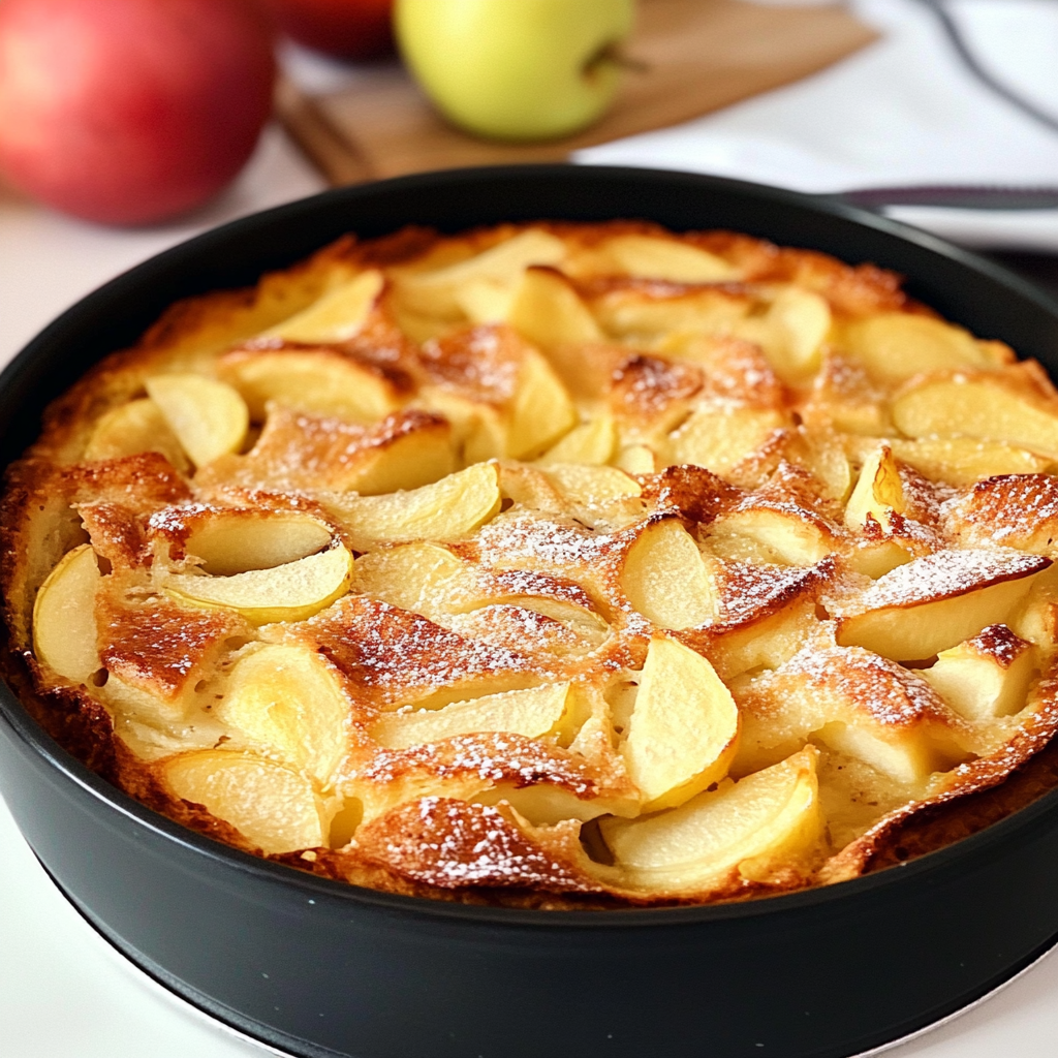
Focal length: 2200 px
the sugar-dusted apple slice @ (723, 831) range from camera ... 50.2 cm.
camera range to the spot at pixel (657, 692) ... 52.5 cm.
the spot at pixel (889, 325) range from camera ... 67.7 cm.
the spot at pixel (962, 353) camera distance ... 67.6 cm.
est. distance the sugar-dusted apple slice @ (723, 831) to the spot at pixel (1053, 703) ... 9.2 cm.
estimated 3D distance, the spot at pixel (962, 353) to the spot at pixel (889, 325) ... 2.4 cm.
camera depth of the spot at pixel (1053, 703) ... 53.4 cm.
